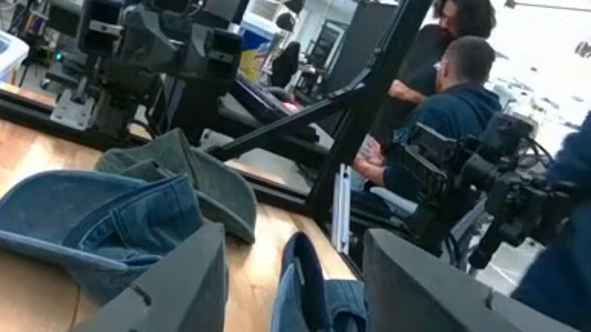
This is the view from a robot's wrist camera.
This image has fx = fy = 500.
Estimate the real-world distance between the point at column 17, row 163 and the point at column 143, row 91. Give it in mm.
Answer: 221 millimetres
Is the point at column 326, row 303 less than 200 millimetres out from the lens? True or false?
Answer: false
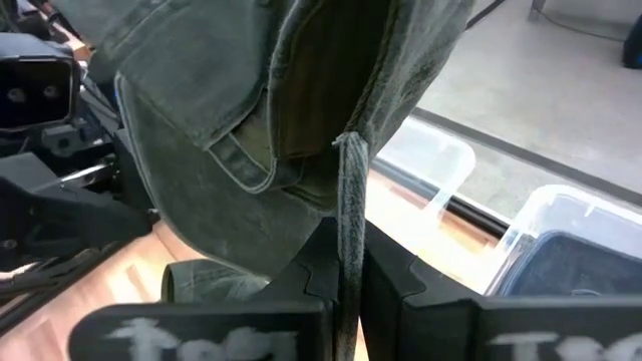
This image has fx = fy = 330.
Estimate the real-world distance between the point at column 296, row 269 and the point at column 354, row 196. Give it in mm.
Answer: 21 millimetres
Is the point at column 62, row 265 less than 340 millimetres out from the lens? True or false?
Answer: false
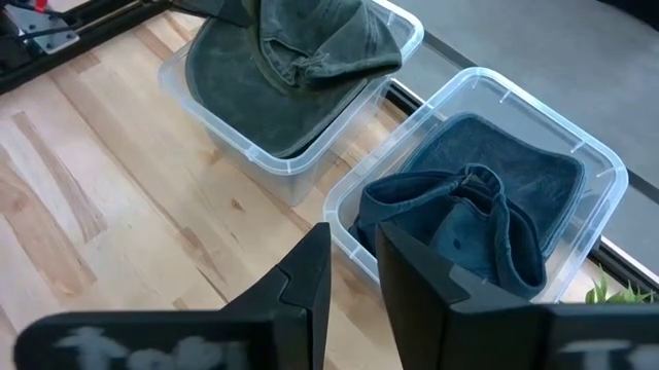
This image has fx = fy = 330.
Estimate the real-world distance between the point at column 330, row 346 and the point at column 195, row 173. Give it in mm.
Answer: 281 millimetres
Is the point at column 236, row 284 less than 960 millimetres out from the lens? True or false?
Answer: true
